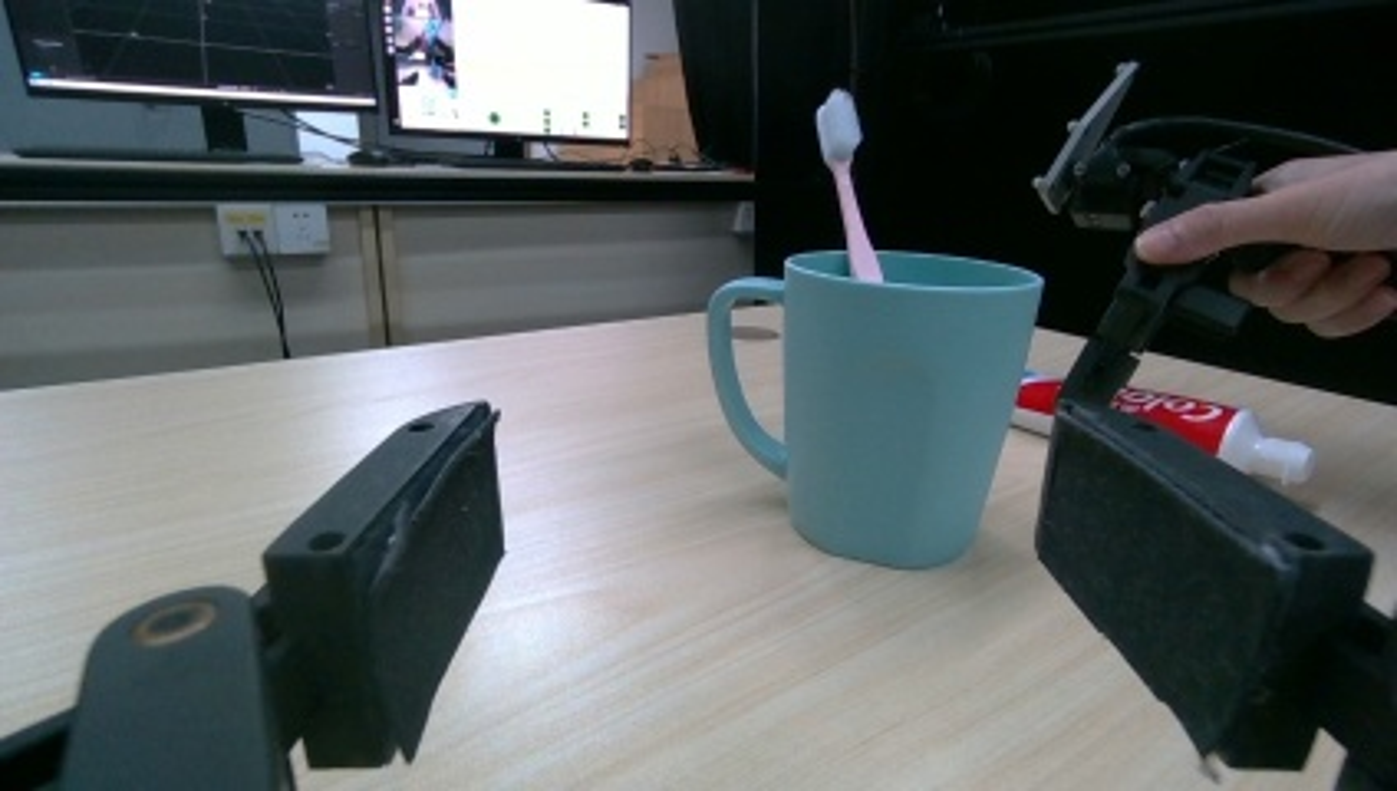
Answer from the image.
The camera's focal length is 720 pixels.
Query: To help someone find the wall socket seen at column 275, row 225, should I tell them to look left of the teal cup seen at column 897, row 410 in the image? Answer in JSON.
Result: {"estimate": "yes"}
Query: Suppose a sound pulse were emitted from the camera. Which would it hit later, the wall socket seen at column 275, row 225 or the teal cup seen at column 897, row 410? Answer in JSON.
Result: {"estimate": "the wall socket"}
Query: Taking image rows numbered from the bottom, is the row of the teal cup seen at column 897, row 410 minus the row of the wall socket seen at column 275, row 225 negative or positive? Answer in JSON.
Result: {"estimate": "negative"}
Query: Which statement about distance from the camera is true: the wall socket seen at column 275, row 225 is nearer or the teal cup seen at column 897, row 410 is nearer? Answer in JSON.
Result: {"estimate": "the teal cup is nearer"}
